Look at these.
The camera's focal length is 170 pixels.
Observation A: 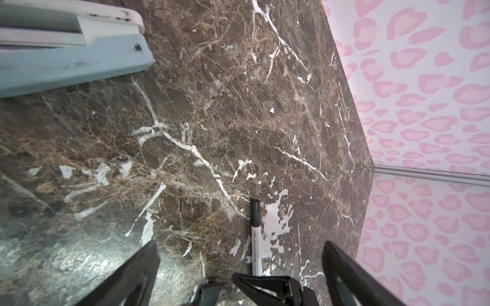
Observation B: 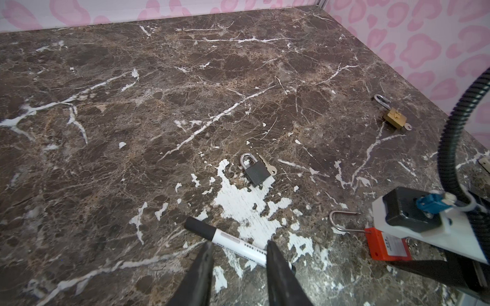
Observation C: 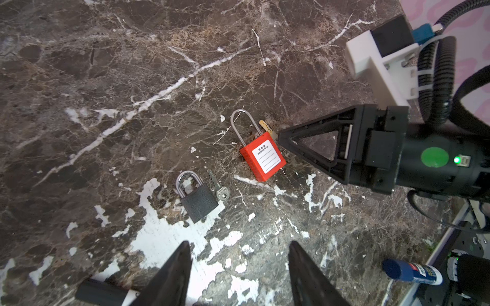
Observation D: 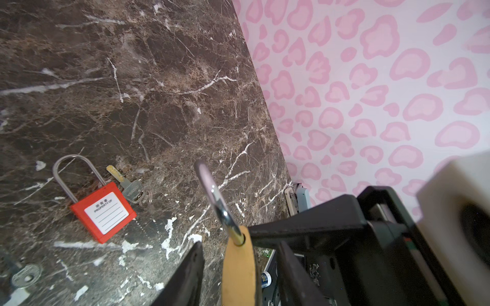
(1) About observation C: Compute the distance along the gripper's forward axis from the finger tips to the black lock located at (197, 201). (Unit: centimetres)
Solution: 8.0
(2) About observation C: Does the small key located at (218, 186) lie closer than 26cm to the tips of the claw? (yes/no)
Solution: Yes.
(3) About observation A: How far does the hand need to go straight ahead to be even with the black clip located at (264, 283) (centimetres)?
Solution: 6.4
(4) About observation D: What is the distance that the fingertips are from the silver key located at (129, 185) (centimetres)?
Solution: 17.9
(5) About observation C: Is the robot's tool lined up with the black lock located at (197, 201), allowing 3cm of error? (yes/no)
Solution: No.
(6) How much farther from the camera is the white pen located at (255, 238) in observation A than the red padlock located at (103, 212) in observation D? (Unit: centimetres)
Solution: 9.1
